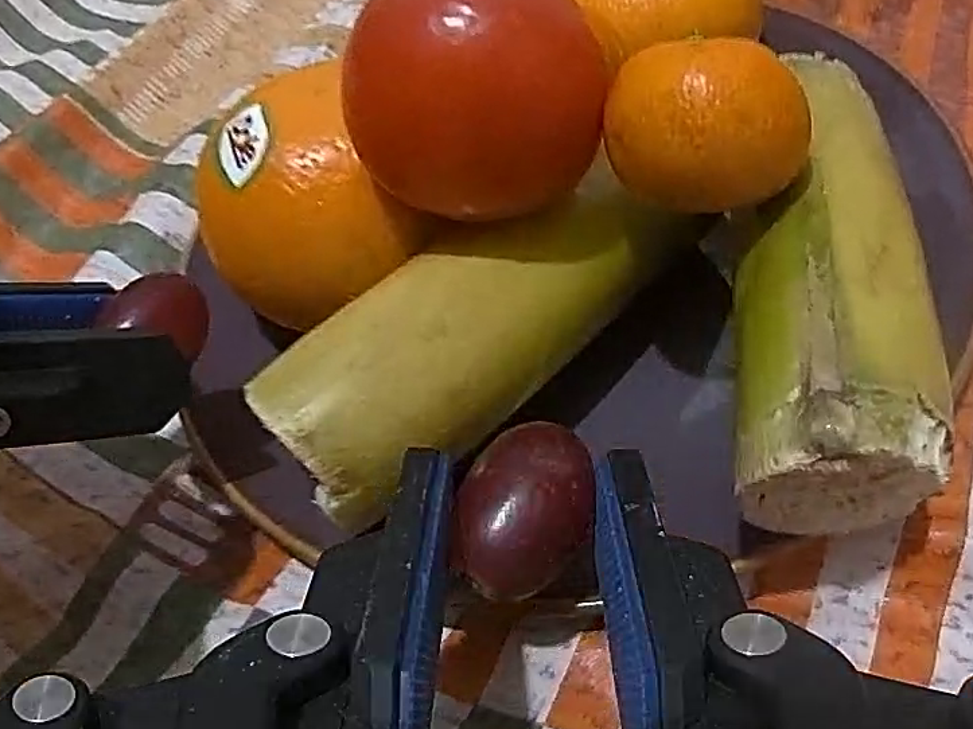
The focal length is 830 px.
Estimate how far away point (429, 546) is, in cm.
9.4
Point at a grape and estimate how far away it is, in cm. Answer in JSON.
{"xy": [525, 510], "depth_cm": 11.2}
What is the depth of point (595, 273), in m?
0.153
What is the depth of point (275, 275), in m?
0.163
